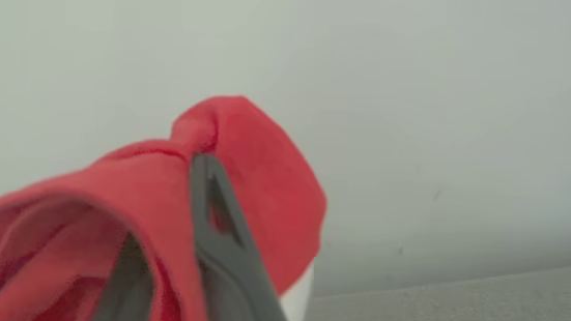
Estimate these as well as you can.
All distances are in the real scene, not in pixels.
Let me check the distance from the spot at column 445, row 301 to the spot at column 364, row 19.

9.9 in

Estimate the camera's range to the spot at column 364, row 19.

17.1 in

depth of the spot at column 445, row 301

18.8 in

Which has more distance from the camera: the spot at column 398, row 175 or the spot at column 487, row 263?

the spot at column 487, row 263

